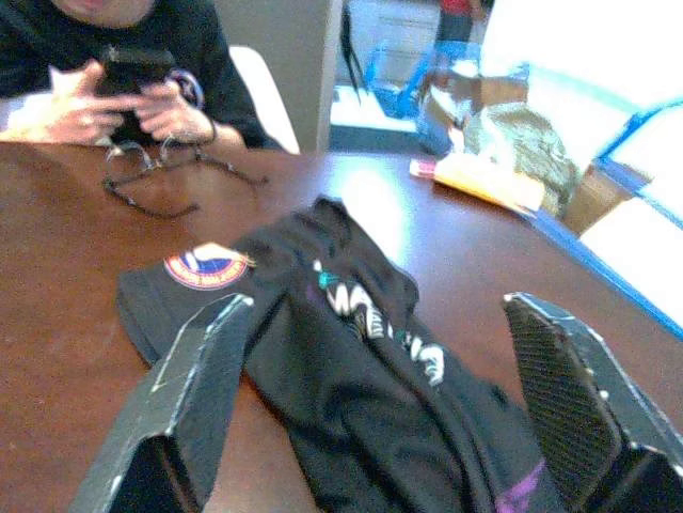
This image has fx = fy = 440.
[request] is point column 190, row 269 more distant from the lens than point column 388, row 232
[reply] no
[request] Find which of point column 453, row 444 and point column 626, row 498 lies farther from the camera.
[reply] point column 453, row 444
[request] Point column 453, row 444 is how far from point column 190, row 269?
[reply] 25.8 cm
[request] Need depth of point column 356, row 424 from the camera.
[reply] 25.8 cm
[request] Answer this for the image: point column 44, row 242 closer to the camera than point column 231, row 397?
[reply] no
